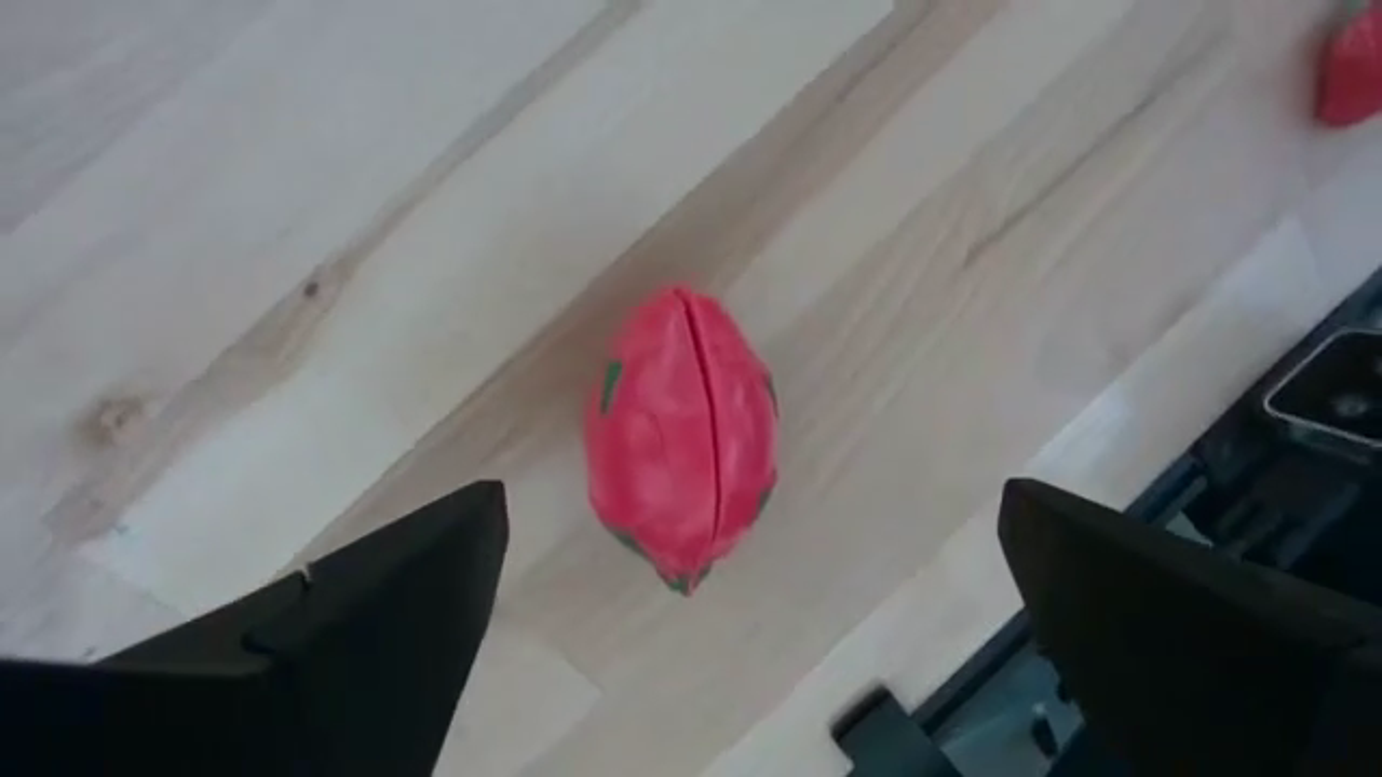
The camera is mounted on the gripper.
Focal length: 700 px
Teleop here, how wide is the red oval toy fruit at x=683, y=402 so I can set the jaws?
Answer:
4.8 cm
what is distance between the wooden strip at x=573, y=182 and the red oval toy fruit at x=683, y=402
Answer:
6.8 cm
Give the depth of the wooden strip at x=573, y=182 relative to the camera.
Answer:
17.7 cm
In this picture, how far from the camera is the red oval toy fruit at x=683, y=402?
Answer:
15.0 cm
